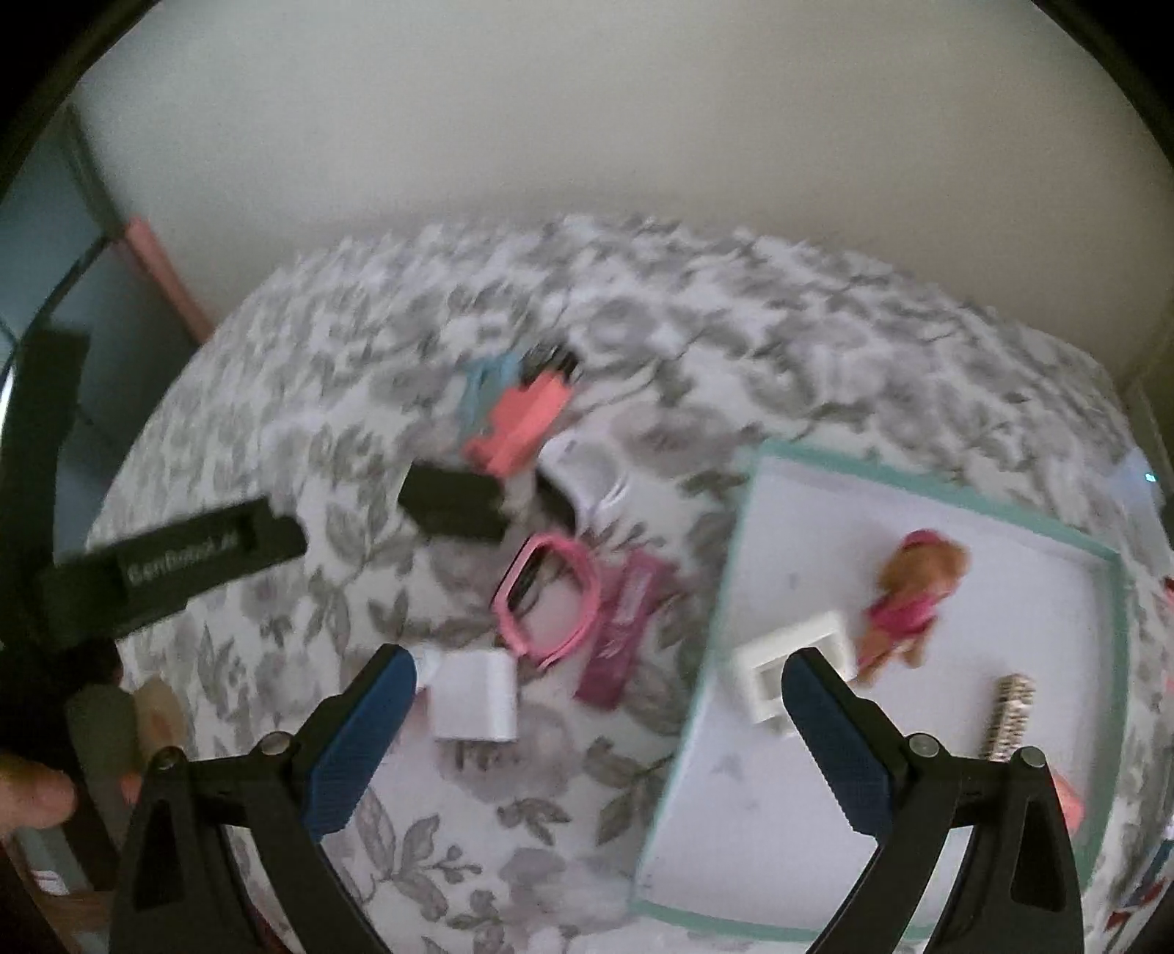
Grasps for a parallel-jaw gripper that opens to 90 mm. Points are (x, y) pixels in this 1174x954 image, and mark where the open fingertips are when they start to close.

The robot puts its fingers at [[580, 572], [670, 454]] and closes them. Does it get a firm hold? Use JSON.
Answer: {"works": false, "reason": "slips"}

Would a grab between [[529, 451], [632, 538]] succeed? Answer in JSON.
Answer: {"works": false, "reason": "blocked"}

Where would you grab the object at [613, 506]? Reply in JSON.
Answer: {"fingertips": [[539, 521], [629, 445]]}

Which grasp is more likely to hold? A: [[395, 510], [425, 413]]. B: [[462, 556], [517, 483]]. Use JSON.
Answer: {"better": "B", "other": "misses"}

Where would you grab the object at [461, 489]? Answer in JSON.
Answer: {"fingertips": [[426, 572], [460, 456]]}

